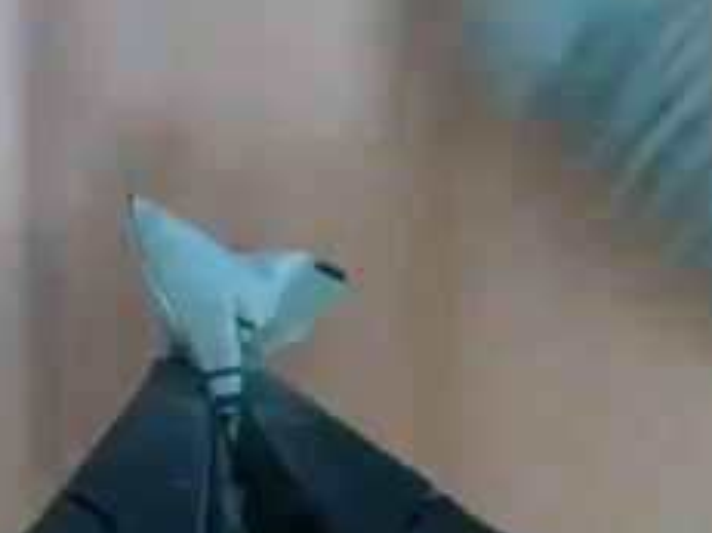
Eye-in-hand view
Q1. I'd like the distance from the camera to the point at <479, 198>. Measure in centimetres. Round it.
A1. 13 centimetres

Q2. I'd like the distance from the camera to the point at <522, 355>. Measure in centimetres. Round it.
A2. 13 centimetres

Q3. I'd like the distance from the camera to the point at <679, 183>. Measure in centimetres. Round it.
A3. 14 centimetres

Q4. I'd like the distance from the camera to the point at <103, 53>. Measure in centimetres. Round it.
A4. 13 centimetres

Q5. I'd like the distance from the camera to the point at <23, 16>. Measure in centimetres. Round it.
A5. 12 centimetres

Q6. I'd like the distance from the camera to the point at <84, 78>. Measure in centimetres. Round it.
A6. 12 centimetres

